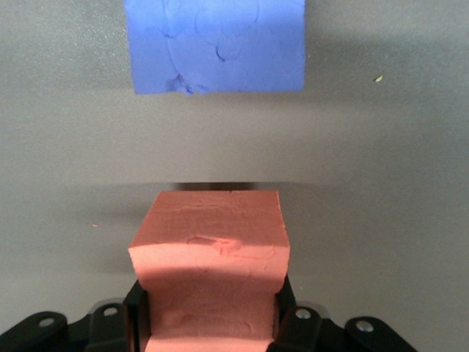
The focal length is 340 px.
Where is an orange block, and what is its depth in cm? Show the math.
Pixel: (209, 251)
Edge pixels: (139, 281), (283, 279)
Size in the image = √((283 − 139)² + (281 − 279)²) = 144 px
Actual size ≈ 5.6 cm
Distance from the camera = focal length × actual size ÷ size in the image = 340 × 5.6 ÷ 144 = 13.2 cm
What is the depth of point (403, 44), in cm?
17.1
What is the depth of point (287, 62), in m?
0.119
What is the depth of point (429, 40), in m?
0.171
